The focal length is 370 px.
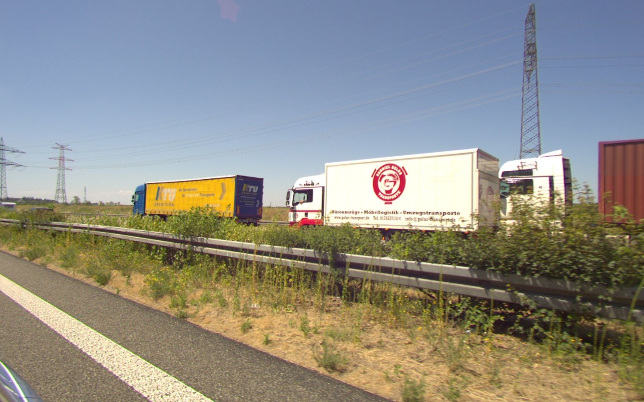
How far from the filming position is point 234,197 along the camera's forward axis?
2609 cm

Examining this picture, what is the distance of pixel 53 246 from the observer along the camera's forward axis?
1174 cm

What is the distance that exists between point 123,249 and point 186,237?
3.93 m

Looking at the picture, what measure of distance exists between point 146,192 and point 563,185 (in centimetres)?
3626

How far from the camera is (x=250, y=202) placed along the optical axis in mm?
24955

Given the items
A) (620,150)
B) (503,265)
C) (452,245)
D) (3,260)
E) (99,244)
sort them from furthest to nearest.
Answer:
1. (620,150)
2. (99,244)
3. (3,260)
4. (452,245)
5. (503,265)

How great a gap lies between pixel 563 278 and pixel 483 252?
856mm

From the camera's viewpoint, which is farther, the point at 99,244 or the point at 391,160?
the point at 391,160

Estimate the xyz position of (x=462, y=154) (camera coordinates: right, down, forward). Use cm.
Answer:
(452, -147, 1217)

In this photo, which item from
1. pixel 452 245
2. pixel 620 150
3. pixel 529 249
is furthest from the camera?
pixel 620 150

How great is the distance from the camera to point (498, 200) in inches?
178

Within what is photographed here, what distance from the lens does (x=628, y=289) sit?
10.6ft

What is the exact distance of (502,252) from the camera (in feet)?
13.9

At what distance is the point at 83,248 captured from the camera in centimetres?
1068

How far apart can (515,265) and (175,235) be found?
21.3ft

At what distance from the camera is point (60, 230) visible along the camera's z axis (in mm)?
13474

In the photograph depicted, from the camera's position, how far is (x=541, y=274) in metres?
3.62

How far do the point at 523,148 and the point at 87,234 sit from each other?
13.4 meters

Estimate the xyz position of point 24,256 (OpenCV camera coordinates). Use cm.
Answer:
(-843, 153, 1029)

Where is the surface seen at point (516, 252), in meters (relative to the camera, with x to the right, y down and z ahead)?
(2.03, 0.52, 3.97)

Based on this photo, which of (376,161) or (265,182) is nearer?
(376,161)

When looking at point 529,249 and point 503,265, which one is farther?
point 503,265

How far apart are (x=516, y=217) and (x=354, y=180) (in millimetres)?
10938
